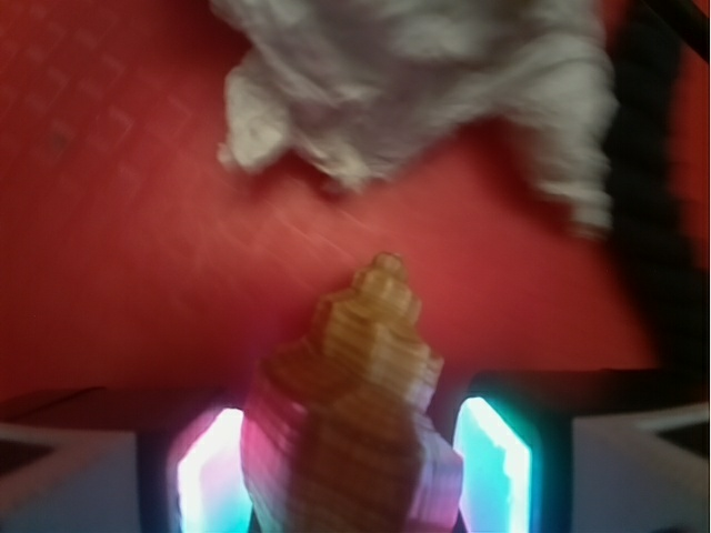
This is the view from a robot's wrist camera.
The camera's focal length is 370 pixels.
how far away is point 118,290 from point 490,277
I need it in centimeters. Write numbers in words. Nine centimetres.
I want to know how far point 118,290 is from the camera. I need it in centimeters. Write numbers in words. Eight centimetres.
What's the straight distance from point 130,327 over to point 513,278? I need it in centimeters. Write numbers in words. Ten centimetres.
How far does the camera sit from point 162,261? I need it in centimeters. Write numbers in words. Eight centimetres.
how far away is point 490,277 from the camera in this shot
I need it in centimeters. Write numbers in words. Nine centimetres.
